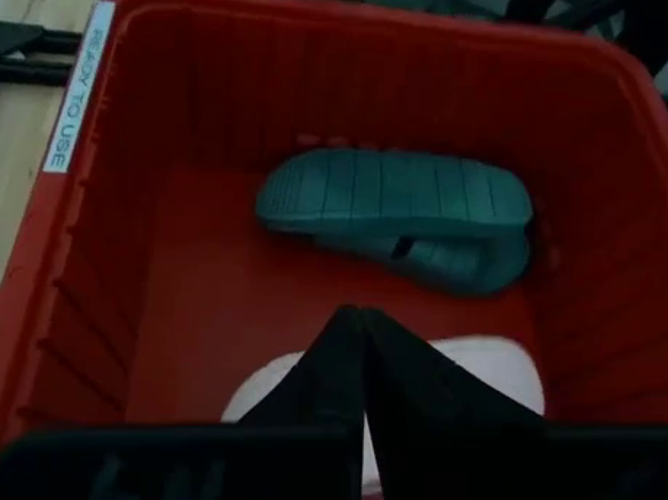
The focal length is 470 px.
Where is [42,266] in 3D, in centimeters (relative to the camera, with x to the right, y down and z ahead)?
(-15.2, 0.9, 24.0)

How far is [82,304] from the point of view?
0.922 ft

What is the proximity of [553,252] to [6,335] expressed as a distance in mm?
416

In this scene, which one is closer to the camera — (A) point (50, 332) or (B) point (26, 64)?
(A) point (50, 332)

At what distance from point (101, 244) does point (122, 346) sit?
9.7cm

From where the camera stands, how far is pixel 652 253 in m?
0.333

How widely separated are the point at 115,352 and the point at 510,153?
1.302 feet

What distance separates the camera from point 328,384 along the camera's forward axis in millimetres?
68

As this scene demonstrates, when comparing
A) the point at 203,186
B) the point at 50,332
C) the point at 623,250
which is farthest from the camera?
the point at 203,186

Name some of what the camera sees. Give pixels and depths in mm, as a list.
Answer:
- teal slide [395, 218]: 422 mm

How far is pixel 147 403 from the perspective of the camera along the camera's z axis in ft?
1.256

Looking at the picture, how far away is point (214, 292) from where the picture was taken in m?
0.443

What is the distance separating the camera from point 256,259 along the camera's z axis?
46.5cm

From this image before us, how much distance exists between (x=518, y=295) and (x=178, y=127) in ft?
1.210

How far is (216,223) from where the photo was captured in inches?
18.66

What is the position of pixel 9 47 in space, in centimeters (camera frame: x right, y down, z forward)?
(-37.2, -23.3, 52.1)

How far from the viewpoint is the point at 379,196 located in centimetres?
43.2

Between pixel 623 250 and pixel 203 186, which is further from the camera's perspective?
pixel 203 186
